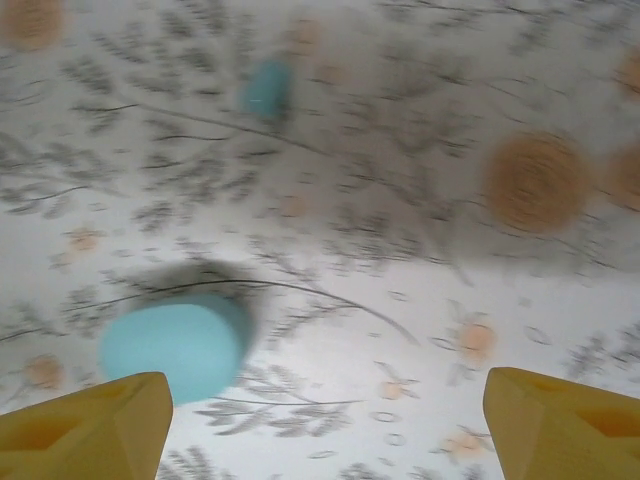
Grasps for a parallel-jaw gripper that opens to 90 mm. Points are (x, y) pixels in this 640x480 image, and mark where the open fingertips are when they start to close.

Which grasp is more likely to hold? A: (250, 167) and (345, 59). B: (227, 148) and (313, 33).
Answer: B

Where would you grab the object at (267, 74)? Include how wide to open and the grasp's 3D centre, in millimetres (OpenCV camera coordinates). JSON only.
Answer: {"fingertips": [[236, 65], [304, 122]], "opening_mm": 36, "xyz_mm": [-21, -58, 155]}

